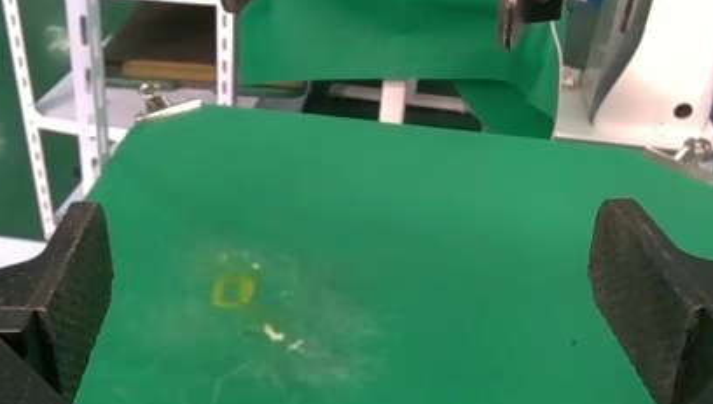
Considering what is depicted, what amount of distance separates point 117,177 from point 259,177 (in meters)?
0.123

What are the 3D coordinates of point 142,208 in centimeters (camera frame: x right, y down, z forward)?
(-17.7, 0.6, 61.5)

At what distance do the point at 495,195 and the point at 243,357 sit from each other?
0.296 m

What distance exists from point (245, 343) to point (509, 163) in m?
0.346

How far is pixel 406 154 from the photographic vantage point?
0.731m

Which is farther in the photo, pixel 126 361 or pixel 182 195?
pixel 182 195

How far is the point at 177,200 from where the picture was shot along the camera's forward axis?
0.629 metres

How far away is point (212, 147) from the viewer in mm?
699

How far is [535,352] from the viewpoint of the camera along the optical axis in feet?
1.750

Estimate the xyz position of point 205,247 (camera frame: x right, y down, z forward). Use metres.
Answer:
(-0.118, 0.035, 0.584)

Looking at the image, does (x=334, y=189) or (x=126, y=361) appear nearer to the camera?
(x=126, y=361)

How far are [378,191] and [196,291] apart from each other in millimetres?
200

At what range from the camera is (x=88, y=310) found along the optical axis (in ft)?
0.447

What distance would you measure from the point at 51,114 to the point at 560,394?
107.3 cm

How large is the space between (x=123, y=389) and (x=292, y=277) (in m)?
0.154

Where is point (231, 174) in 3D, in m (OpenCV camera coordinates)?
(-0.112, -0.025, 0.671)

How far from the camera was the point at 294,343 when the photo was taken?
513 millimetres

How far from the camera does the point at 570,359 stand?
0.531m

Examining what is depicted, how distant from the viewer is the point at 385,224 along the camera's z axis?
25.03 inches

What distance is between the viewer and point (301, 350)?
51.0 cm
